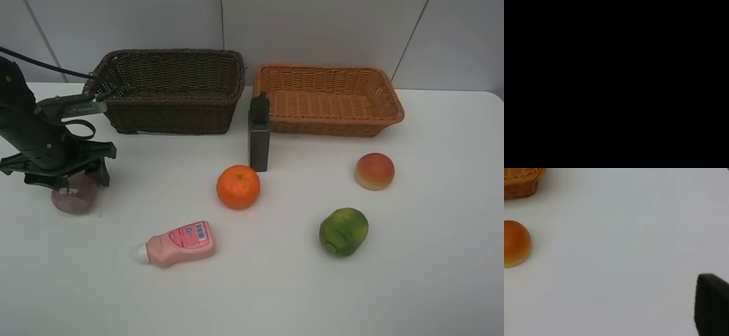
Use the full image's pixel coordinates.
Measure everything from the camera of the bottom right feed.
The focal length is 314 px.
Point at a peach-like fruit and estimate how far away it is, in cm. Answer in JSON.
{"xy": [507, 243], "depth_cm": 42.2}
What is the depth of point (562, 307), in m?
0.40
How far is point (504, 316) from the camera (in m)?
0.40
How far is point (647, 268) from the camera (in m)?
0.43
